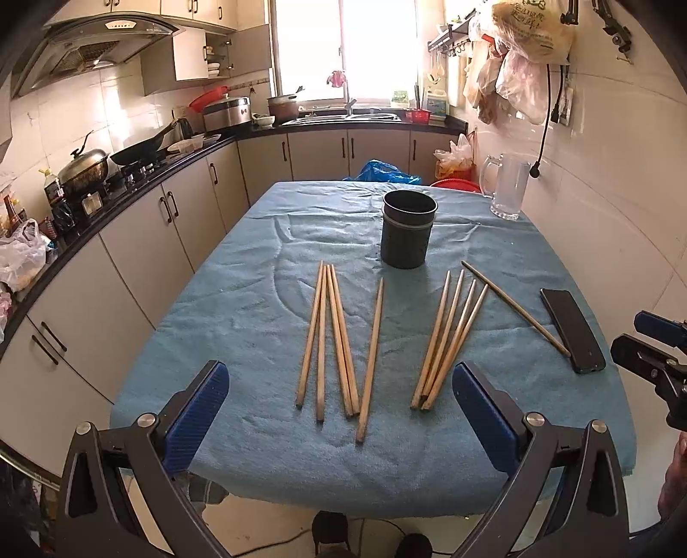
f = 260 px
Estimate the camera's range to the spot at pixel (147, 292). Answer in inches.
It's 34.5 inches away.
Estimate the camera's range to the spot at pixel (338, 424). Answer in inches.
It's 8.9 inches away.
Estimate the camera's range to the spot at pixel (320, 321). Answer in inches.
It's 12.7 inches away.
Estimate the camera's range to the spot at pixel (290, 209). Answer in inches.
It's 22.7 inches away.
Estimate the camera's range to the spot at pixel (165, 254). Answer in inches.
It's 38.5 inches away.
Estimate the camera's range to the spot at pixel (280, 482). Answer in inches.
It's 7.1 inches away.
